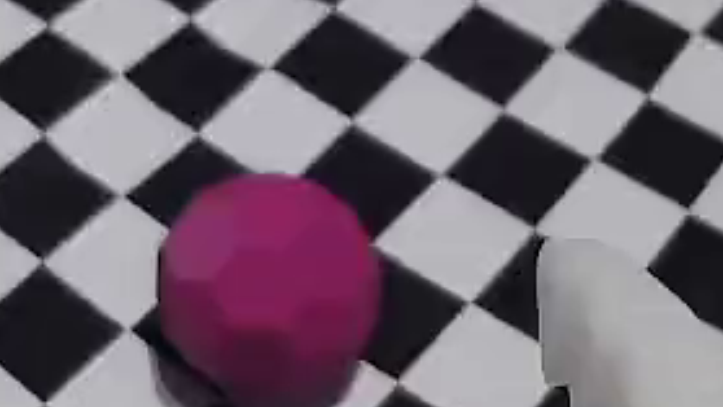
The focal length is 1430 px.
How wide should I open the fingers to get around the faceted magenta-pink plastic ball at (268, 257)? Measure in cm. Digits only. 3.2
